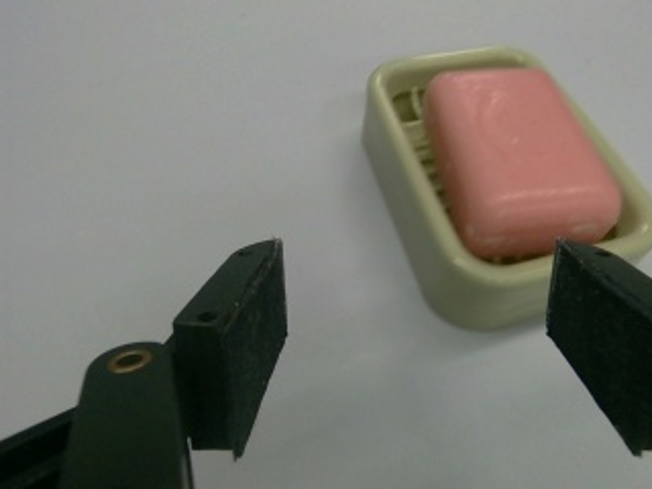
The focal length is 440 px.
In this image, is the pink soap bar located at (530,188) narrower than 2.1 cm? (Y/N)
N

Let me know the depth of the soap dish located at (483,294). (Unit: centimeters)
14.5 cm

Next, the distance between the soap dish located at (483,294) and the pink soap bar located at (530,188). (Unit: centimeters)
3.8 cm

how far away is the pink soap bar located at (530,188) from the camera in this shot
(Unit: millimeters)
144 mm

